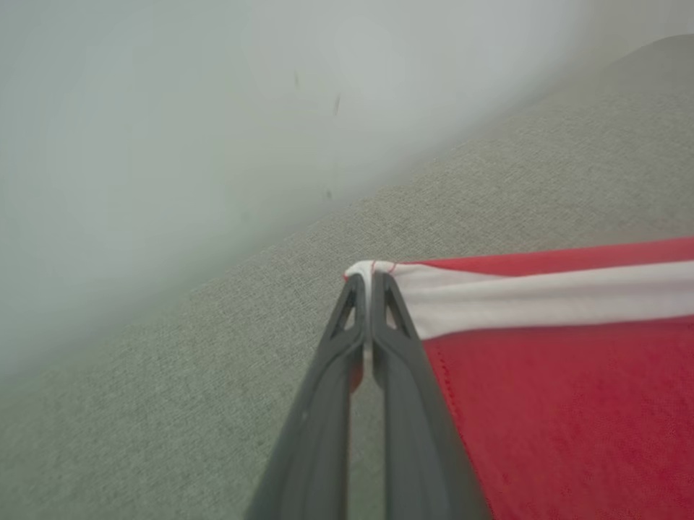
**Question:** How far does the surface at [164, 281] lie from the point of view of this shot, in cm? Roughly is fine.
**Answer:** Approx. 35 cm

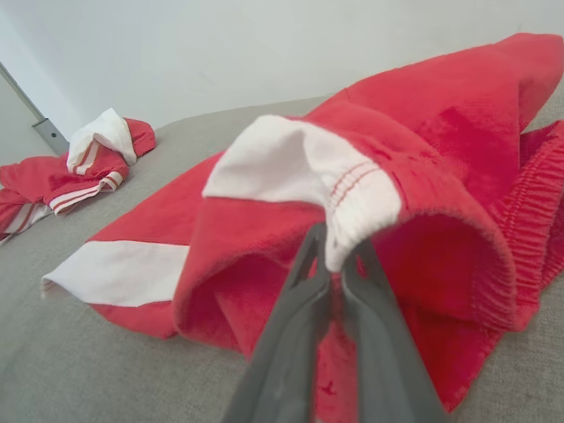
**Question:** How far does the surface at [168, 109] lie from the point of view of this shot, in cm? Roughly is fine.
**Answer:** Approx. 93 cm

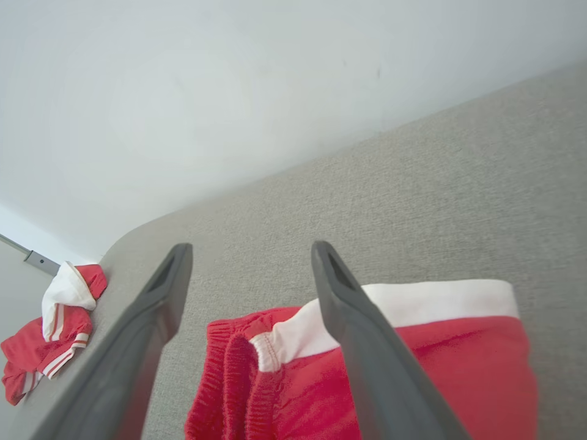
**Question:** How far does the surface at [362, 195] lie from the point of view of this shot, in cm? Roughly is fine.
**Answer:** Approx. 30 cm

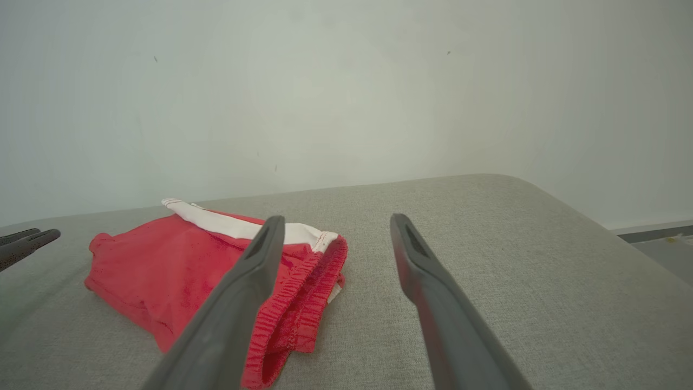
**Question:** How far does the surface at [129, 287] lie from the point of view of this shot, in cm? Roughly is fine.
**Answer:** Approx. 24 cm

